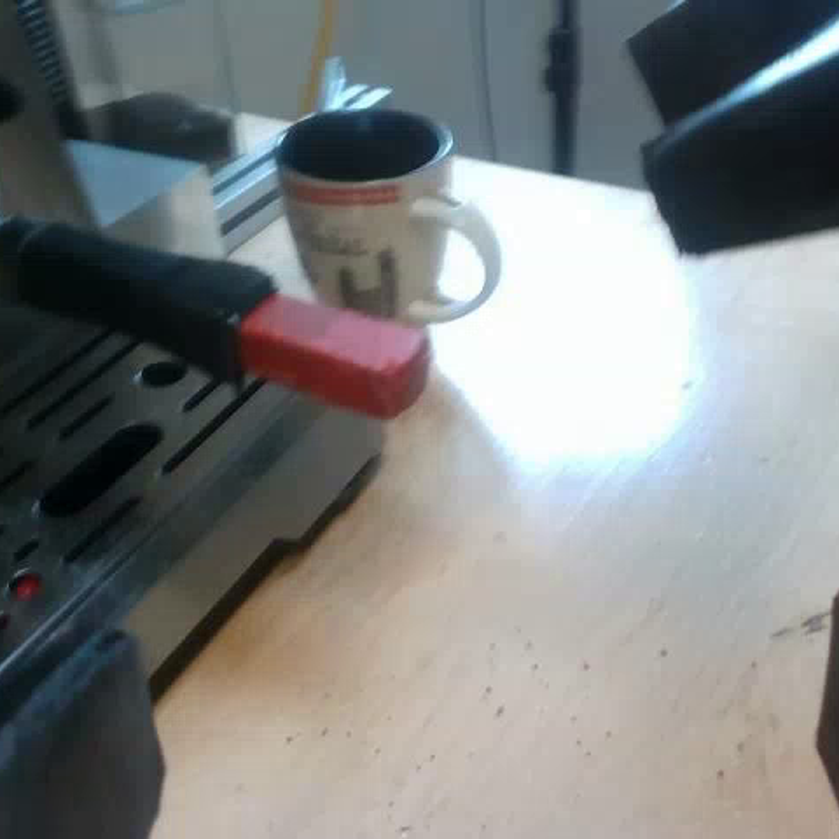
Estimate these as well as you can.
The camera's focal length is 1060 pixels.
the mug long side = 11.2 cm.
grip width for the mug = 7.6 cm.
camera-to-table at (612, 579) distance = 40.3 cm.
